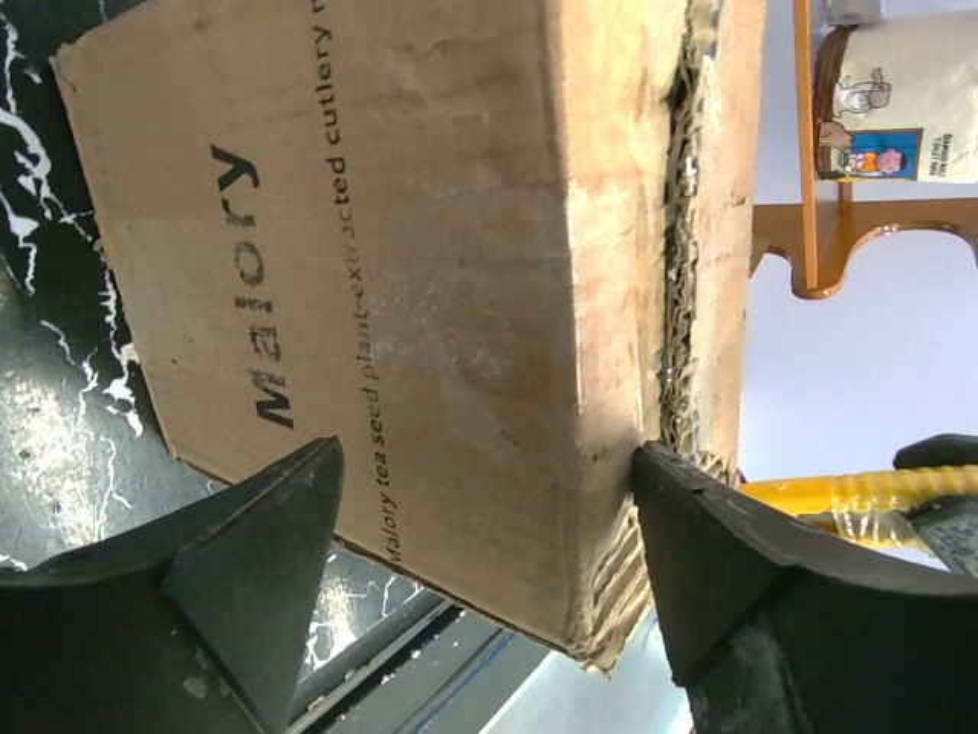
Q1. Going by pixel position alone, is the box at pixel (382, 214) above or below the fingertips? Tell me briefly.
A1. The box at pixel (382, 214) appears above the fingertips in the photo.

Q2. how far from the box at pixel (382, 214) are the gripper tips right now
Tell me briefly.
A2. The box at pixel (382, 214) lies roughly 61 mm from the fingertips.

